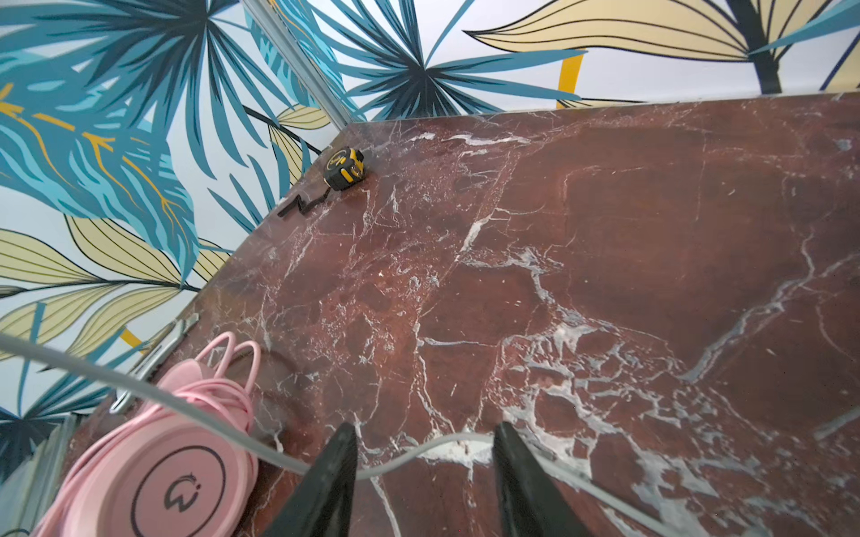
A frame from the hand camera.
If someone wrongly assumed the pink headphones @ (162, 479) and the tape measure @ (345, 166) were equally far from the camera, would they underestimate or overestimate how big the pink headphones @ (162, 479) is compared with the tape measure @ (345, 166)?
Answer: overestimate
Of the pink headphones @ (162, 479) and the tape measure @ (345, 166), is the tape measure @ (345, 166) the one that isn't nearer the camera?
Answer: yes
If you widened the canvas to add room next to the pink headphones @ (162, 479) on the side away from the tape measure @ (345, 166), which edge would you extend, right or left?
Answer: left
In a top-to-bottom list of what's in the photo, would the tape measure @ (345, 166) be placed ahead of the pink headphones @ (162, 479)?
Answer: yes
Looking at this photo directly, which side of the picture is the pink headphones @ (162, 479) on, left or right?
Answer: left
